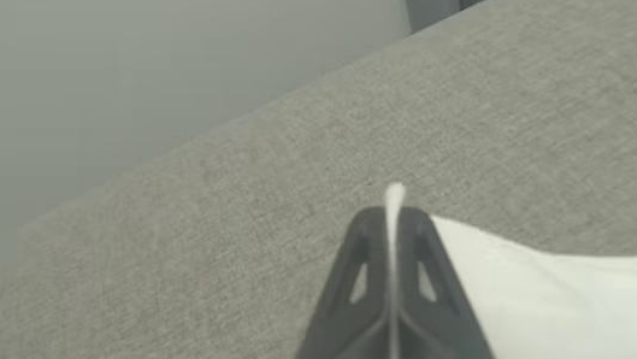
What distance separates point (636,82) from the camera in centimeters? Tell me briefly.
Point (636,82) sits 15.4 centimeters from the camera.

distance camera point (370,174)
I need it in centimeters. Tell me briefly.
The camera is separated from point (370,174) by 16.5 centimeters.

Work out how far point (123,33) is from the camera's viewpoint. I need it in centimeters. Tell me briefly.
Point (123,33) is at a depth of 42.6 centimeters.

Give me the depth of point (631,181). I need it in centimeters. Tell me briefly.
Point (631,181) has a depth from the camera of 13.2 centimeters.

